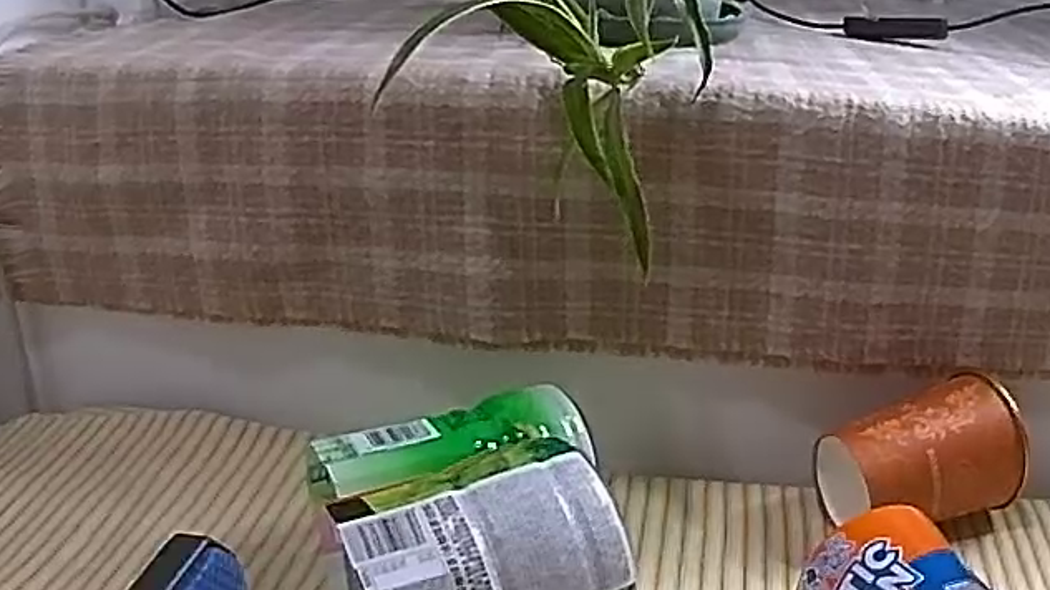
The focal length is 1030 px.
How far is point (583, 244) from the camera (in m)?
0.475
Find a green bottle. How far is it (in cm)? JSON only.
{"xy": [330, 468], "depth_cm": 38.3}
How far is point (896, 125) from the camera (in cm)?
45.3
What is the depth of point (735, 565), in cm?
43.7
